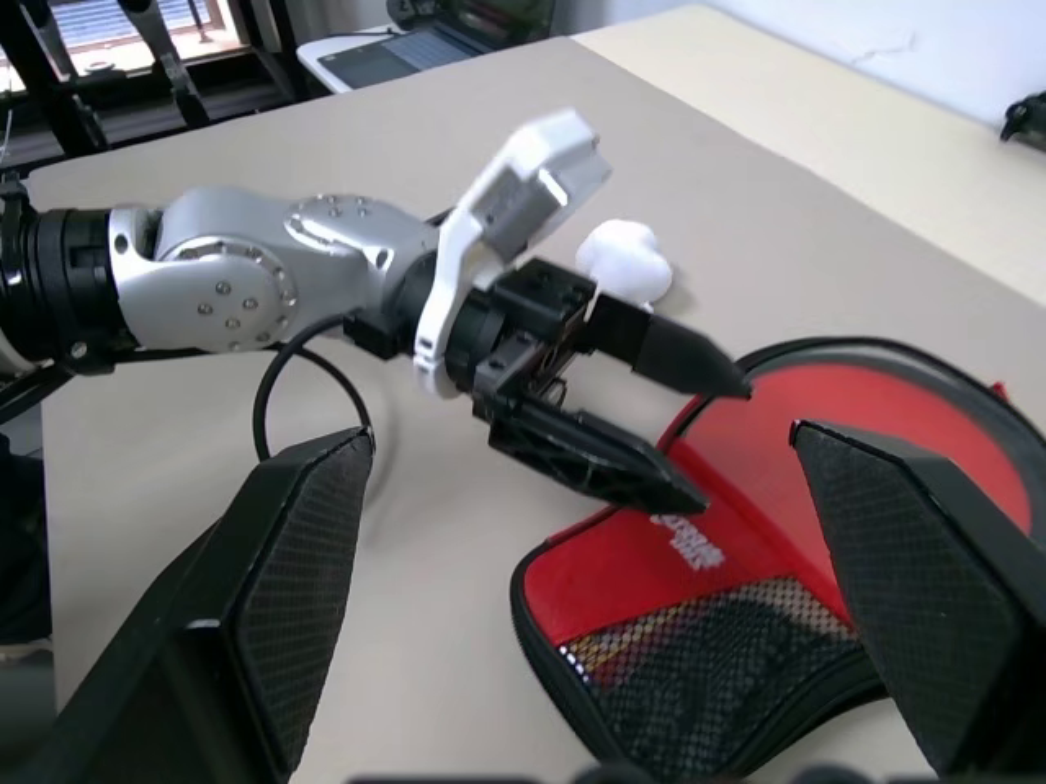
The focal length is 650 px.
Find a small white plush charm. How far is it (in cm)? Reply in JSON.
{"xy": [618, 253], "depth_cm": 40.3}
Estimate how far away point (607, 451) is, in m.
0.220
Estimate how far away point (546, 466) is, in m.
0.233
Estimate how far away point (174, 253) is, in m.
0.227
